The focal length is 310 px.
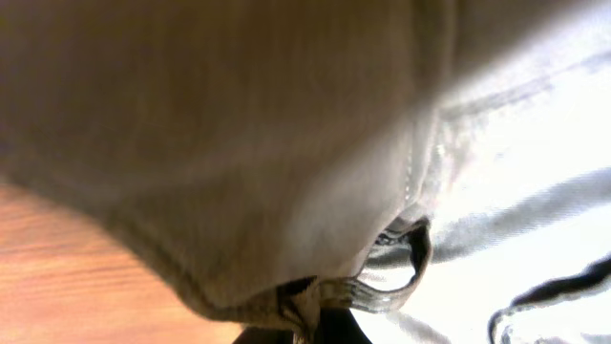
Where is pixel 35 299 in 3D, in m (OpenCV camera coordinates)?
(-0.107, 0.050, 0.121)

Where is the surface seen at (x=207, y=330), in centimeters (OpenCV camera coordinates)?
(-5.1, 8.1, 15.9)

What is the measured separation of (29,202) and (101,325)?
9.3 cm

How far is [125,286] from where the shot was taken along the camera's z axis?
11.9cm

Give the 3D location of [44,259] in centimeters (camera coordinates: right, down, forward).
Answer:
(-8.7, 2.9, 10.1)

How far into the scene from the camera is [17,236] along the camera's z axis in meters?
0.09

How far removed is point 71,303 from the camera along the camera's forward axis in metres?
0.13

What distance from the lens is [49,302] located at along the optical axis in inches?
4.87

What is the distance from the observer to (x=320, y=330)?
0.06 meters

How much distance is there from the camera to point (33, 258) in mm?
100

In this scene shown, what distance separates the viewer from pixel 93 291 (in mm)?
120

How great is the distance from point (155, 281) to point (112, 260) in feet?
0.07

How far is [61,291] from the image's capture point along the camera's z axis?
0.387 ft

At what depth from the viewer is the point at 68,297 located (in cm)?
12.2

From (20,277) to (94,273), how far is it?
2.4 centimetres
